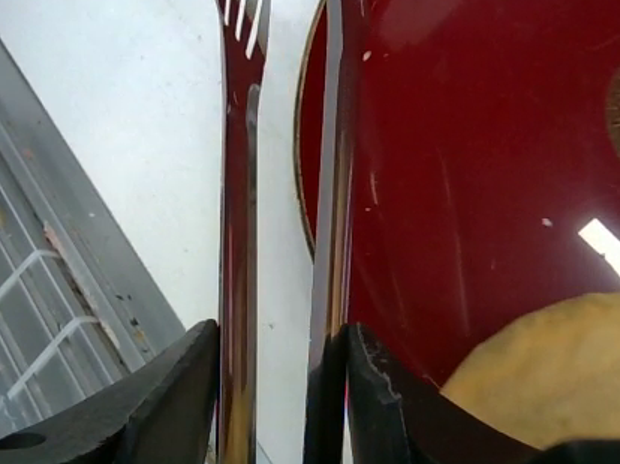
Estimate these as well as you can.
how far the plate at (500,130) from the point at (385,300)
(A) 15.0 cm (B) 8.1 cm
-> (B) 8.1 cm
How far is the point at (503,392) to the point at (505,123)?
(A) 3.2 cm (B) 6.0 cm (C) 11.4 cm
-> (C) 11.4 cm
the depth at the plate at (500,130)?
(A) 46.6 cm (B) 23.4 cm (C) 92.9 cm
-> (B) 23.4 cm
Compute the depth of the point at (345,350) in camera coordinates.
(A) 20.6 cm (B) 9.5 cm (C) 6.4 cm (D) 14.0 cm
-> (D) 14.0 cm
What distance is the point at (503,392) from the camera at?
(A) 4.1 cm (B) 16.6 cm (C) 33.5 cm (D) 8.2 cm
-> (B) 16.6 cm
farther from camera: the point at (367,352) or the point at (385,300)?
(A) the point at (385,300) (B) the point at (367,352)
-> (A) the point at (385,300)
Compare the point at (505,123) with the point at (62,261): which one is closer to the camera?
(A) the point at (62,261) (B) the point at (505,123)
-> (B) the point at (505,123)
